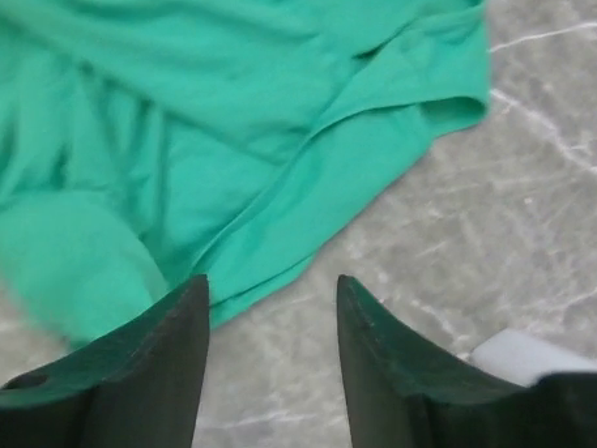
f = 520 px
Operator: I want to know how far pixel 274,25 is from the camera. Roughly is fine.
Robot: The camera is separated from pixel 274,25 by 35 centimetres.
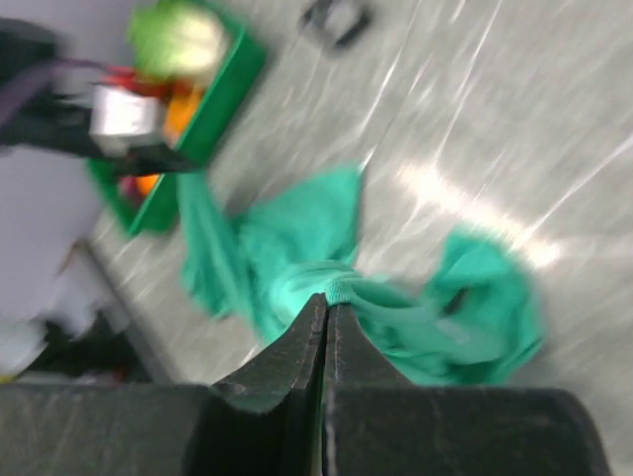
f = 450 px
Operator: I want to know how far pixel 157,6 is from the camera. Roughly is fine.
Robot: The camera is separated from pixel 157,6 by 69 centimetres.
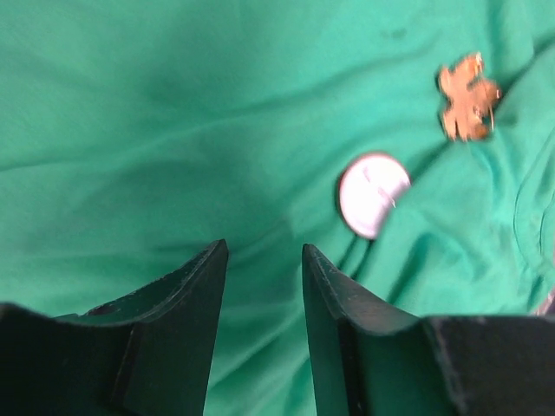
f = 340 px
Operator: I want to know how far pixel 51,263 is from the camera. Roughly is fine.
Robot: The camera is separated from pixel 51,263 by 12 centimetres.
